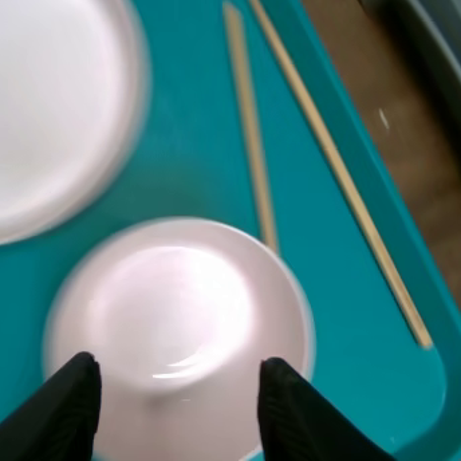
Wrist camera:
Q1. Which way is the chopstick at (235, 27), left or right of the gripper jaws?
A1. right

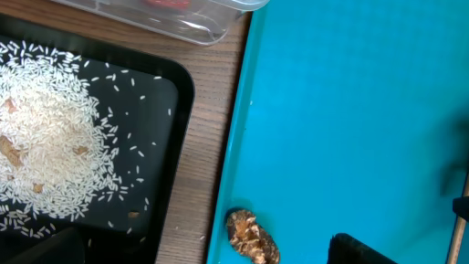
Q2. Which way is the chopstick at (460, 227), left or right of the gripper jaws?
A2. right

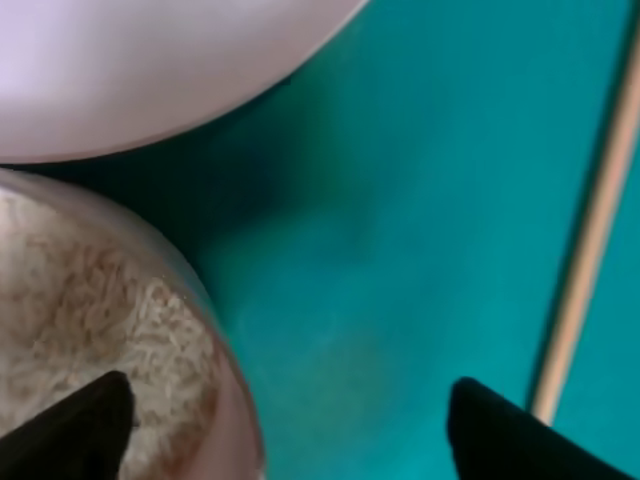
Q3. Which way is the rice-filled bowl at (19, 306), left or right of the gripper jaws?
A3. left

